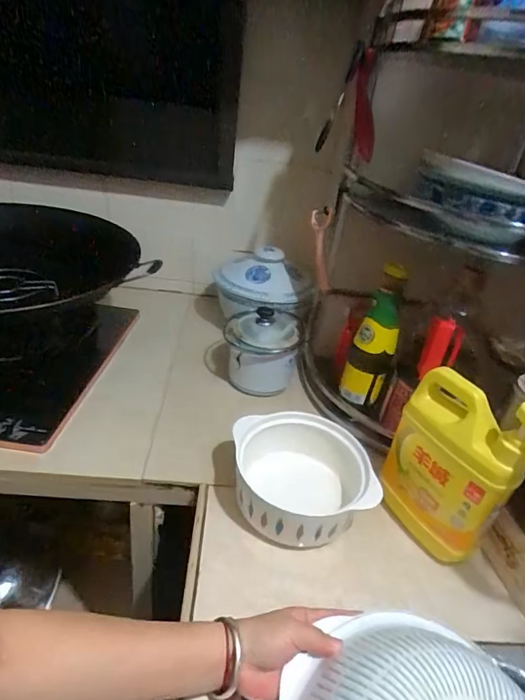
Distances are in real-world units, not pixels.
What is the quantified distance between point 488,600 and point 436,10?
25.88 inches

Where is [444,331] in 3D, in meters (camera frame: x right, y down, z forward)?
(0.255, -0.026, 0.626)

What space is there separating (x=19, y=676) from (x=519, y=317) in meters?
0.63

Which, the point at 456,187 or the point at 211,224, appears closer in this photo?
the point at 456,187

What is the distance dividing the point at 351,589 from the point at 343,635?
83 mm

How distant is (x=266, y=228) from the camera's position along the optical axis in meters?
1.04

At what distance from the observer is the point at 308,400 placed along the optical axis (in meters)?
0.82

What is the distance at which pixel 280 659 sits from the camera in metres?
0.41

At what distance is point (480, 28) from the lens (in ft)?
1.49

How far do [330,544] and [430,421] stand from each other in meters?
0.20

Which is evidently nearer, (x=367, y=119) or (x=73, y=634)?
(x=73, y=634)

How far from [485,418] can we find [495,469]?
2.18 inches

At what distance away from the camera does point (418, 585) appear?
0.53 m

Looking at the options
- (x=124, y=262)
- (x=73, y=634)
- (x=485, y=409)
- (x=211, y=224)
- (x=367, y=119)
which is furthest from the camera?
(x=211, y=224)

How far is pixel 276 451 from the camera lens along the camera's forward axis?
0.67m

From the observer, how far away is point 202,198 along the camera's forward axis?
3.216 feet

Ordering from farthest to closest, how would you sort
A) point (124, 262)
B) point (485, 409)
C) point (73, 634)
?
point (124, 262), point (485, 409), point (73, 634)

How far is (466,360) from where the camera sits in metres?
0.64

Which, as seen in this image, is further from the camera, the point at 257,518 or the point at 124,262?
the point at 124,262

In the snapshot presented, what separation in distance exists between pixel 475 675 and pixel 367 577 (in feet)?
0.56

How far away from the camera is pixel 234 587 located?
1.696 ft

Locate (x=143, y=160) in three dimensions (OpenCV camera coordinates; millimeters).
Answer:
(-232, -372, 875)

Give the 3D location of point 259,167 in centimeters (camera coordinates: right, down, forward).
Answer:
(-0.6, -39.0, 95.4)
